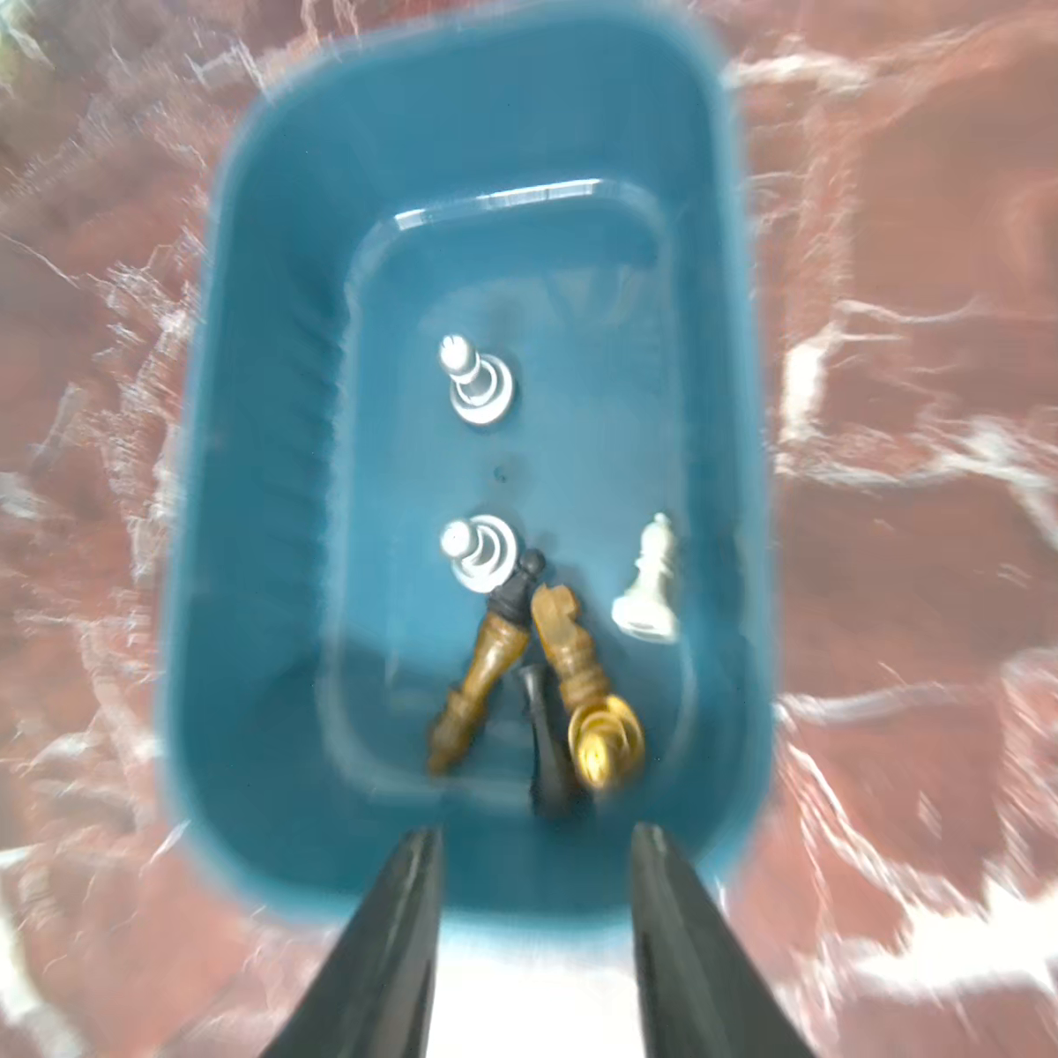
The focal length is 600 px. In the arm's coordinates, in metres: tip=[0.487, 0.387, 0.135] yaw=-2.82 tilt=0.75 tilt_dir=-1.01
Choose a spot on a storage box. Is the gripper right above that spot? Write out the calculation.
Storage box: pixel (268, 458)
Spot straight below the gripper: (591, 788)
Error right in the image ≈ -0.112 m
Error up in the image ≈ 0.097 m
Image right, in the arm's axes = (cos(yaw), sin(yaw)) = (cos(-2.82), sin(-2.82)) = (-0.949, -0.316)
Image up, in the arm's axes = (-sin(yaw), cos(yaw)) = (0.316, -0.949)
Move = error right × image right + error up × image up = -0.112 × (-0.949, -0.316) + 0.097 × (0.316, -0.949) = (0.137, -0.057) m
Goal = tip + move = (0.487, 0.387) + (0.137, -0.057) = (0.624, 0.330) m
Length of the move = √(0.137² + (-0.057)²) = 0.148 m
Lined up (within 0.02 m)? 0.148 ≥ 0.02, so no
